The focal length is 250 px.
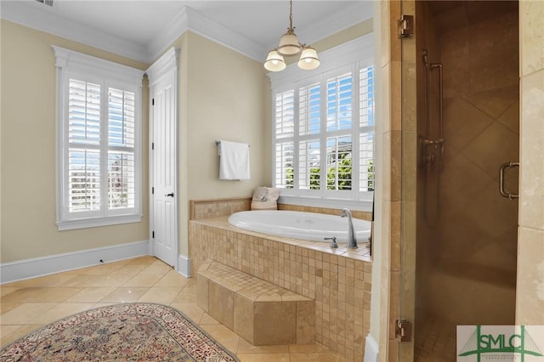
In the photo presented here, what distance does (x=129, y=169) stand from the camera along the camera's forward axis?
330cm

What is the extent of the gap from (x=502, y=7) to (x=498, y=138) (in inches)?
27.9

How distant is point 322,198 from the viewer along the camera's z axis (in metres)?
2.97

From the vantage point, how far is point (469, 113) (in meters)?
1.55

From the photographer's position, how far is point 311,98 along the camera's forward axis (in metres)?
3.07

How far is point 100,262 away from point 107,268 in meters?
0.25

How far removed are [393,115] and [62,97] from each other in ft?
11.0

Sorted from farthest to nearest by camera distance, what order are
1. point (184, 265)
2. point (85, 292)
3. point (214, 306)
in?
1. point (184, 265)
2. point (85, 292)
3. point (214, 306)

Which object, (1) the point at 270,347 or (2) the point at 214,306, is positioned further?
(2) the point at 214,306

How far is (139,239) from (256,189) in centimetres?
171

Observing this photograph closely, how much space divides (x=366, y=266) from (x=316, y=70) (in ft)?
7.87

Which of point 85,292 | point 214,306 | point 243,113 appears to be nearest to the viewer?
point 214,306

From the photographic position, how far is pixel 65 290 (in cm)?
234

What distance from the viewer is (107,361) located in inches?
55.5

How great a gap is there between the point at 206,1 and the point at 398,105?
7.74 feet

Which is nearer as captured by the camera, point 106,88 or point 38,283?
point 38,283

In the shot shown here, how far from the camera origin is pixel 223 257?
2.27 metres

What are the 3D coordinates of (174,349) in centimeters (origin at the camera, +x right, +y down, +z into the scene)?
(-59, 102, 151)

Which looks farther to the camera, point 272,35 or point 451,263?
point 272,35

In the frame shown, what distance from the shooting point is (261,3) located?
2.57 m

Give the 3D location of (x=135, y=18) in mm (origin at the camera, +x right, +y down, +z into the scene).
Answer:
(-1518, -1811, 2785)

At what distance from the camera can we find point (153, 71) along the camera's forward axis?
3283mm

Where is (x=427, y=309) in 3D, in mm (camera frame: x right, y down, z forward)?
(804, 668, 1298)
